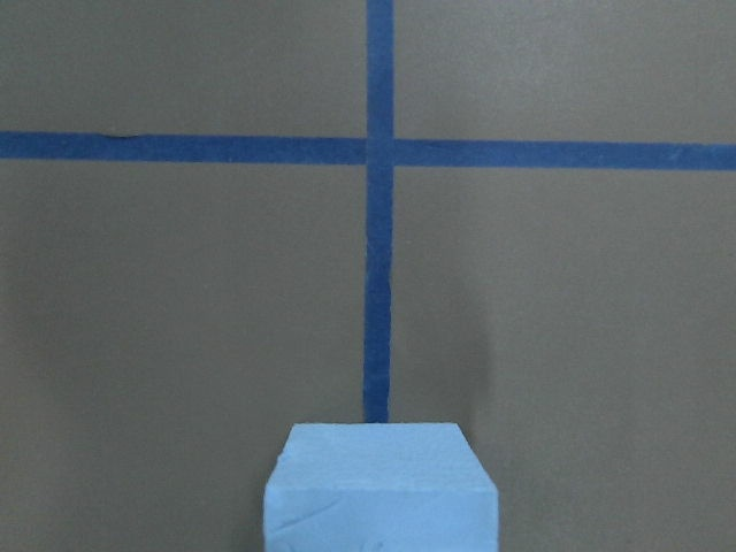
Give me the depth of the surface at (7, 50). I need it in centimetres. Tell me briefly.
I'd estimate 18.9 cm.
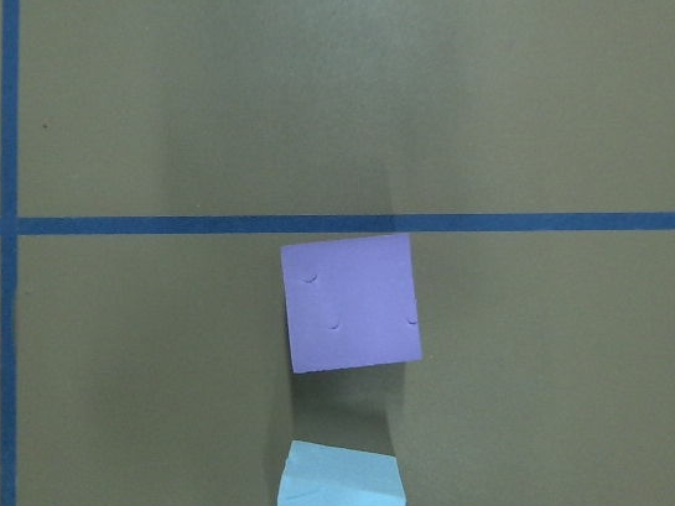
Give me the depth of the surface at (161, 8). I need it in centimetres. Tell me briefly.
I'd estimate 34.4 cm.
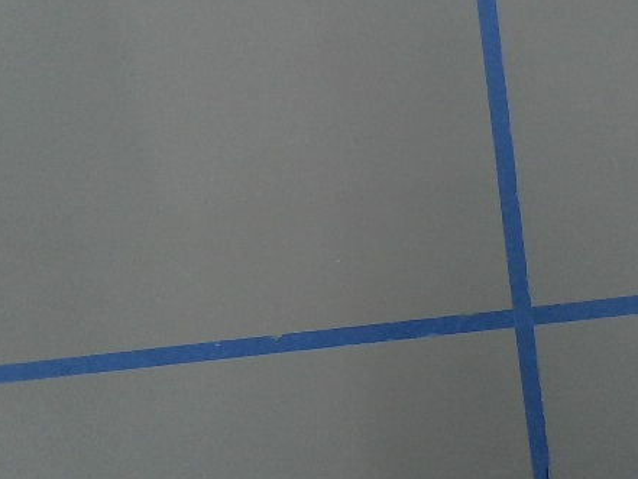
Give me the depth of the surface at (130, 32). I need it in centimetres. Tell me briefly.
I'd estimate 36.5 cm.
